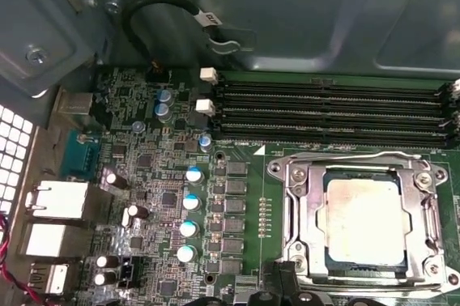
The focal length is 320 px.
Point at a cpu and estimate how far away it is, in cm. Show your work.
Location: (364, 223)
Edges: (317, 222), (403, 222)
Size in pixels = 403 - 317 = 86 px
Actual size ≈ 4.5 cm
Distance = focal length * actual size / size in pixels = 320 * 4.5 / 86 = 16.7 cm
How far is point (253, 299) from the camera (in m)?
0.108
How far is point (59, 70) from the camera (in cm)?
14.3
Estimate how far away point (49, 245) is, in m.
0.143
